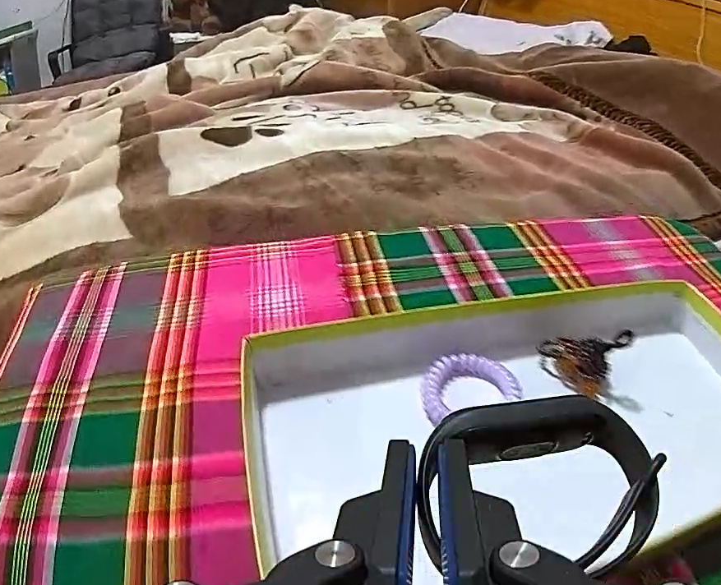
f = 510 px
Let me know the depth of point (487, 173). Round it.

0.64 meters

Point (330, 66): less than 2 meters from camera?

yes

